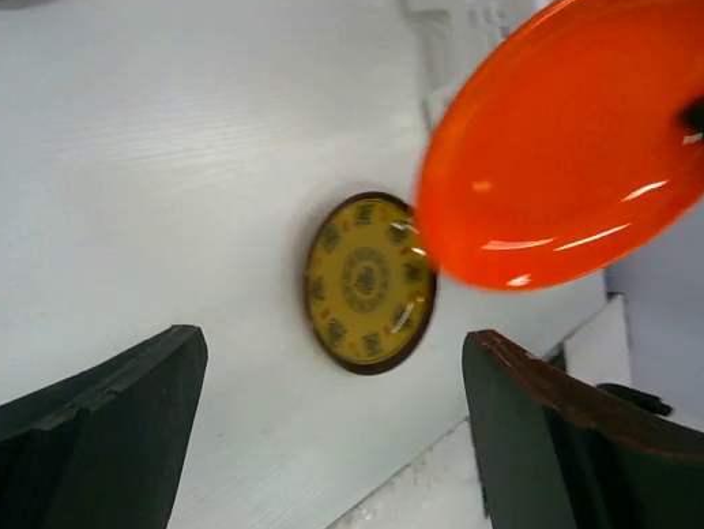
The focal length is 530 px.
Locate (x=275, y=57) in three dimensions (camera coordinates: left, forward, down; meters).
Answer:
(0.055, 0.384, -0.148)

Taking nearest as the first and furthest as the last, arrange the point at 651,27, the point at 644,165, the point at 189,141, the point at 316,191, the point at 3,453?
the point at 3,453, the point at 651,27, the point at 644,165, the point at 189,141, the point at 316,191

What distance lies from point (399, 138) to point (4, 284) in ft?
1.049

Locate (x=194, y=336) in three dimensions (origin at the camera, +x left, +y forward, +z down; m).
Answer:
(0.042, 0.141, 0.019)

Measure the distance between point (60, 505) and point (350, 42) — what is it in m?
0.415

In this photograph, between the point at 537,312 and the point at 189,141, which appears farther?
the point at 537,312

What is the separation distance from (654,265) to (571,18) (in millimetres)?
689

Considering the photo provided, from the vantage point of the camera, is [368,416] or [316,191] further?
[368,416]

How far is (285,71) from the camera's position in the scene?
1.279ft

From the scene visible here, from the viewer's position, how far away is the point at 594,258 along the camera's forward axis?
0.786 ft

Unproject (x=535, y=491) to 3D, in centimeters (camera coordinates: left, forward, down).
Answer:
(-3.2, 9.1, 4.0)

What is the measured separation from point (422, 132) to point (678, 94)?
296 millimetres

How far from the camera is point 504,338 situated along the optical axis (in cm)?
12.8

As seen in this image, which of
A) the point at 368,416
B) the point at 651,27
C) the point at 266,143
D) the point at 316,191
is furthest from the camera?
the point at 368,416

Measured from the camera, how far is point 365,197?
43.1 cm

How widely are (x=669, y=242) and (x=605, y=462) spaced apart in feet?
2.535

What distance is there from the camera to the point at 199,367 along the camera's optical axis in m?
0.145

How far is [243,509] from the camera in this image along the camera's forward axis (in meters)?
0.374

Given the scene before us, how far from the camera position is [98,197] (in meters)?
0.307

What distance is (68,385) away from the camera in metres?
0.095

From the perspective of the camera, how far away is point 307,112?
404 millimetres

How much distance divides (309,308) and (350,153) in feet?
0.432

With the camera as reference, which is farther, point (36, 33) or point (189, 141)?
point (189, 141)
